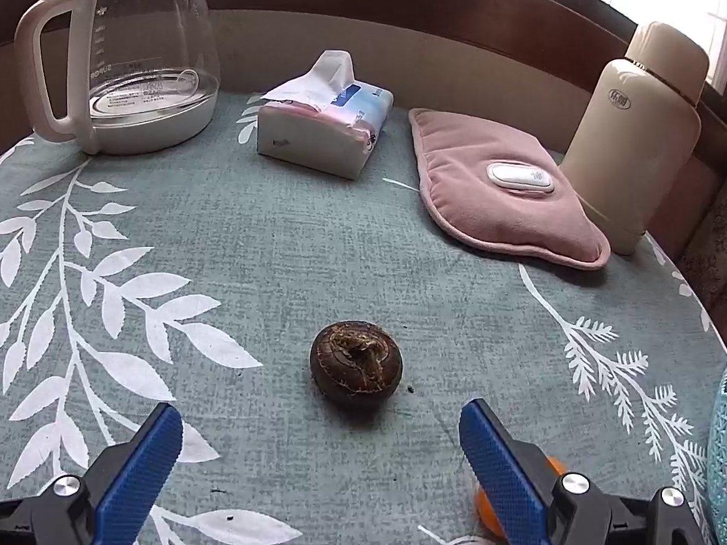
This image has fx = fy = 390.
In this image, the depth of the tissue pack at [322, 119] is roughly 273 millimeters.
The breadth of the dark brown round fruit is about 40 millimeters.
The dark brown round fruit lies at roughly 161 millimeters from the camera.
